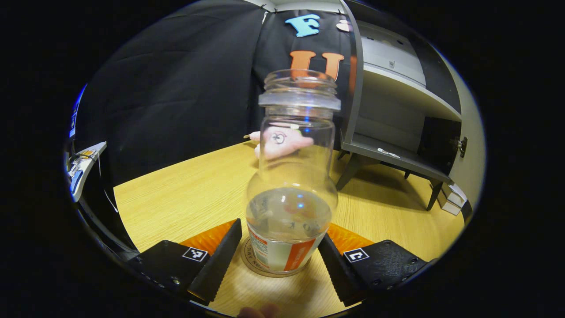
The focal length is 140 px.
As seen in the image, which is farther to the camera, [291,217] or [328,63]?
[328,63]

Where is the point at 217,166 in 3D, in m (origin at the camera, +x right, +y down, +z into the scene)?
(-0.151, 0.014, 0.312)

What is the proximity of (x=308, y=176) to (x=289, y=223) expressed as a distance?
0.03m

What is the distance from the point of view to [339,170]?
1.274ft

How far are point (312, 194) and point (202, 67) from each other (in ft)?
2.61

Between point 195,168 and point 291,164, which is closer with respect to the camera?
point 291,164

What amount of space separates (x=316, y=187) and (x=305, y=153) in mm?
24

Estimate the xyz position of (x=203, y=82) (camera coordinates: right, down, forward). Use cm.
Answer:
(-38.5, -44.2, 52.3)

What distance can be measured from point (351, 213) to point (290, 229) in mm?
202

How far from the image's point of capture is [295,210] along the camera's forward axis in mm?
72

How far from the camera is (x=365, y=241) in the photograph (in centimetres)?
8.2

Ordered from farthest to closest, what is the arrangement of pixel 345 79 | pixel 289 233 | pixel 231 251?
pixel 345 79 > pixel 231 251 > pixel 289 233

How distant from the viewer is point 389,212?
21.7cm

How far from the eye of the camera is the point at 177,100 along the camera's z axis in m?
0.47

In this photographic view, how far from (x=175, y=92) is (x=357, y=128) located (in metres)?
0.79

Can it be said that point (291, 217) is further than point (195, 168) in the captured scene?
No

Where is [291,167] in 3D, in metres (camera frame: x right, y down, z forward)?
(0.006, 0.004, 0.075)

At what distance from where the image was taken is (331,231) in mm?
111

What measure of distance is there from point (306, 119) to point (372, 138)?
1.440 feet

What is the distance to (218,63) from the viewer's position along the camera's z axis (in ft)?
1.71

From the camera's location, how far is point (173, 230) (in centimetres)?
12.8

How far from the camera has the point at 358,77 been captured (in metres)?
0.19

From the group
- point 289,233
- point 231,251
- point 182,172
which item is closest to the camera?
point 289,233
